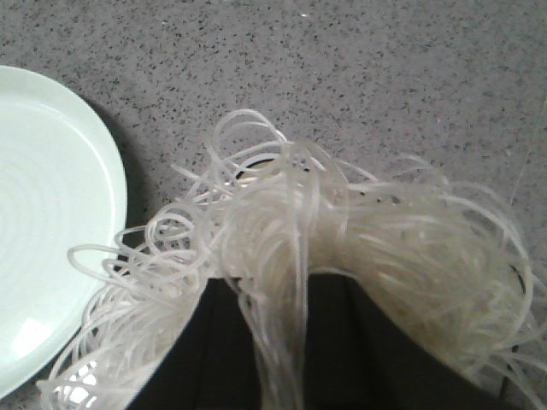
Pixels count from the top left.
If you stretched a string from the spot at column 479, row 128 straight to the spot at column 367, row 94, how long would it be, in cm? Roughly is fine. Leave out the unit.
7
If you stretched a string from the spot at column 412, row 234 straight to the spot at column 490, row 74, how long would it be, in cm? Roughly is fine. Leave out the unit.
17
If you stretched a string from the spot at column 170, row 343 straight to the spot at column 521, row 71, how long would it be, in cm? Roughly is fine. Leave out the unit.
26
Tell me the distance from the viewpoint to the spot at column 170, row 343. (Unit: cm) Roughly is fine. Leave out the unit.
13
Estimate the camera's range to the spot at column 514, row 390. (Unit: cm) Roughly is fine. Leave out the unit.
19
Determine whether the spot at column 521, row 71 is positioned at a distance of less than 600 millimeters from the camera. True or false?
True
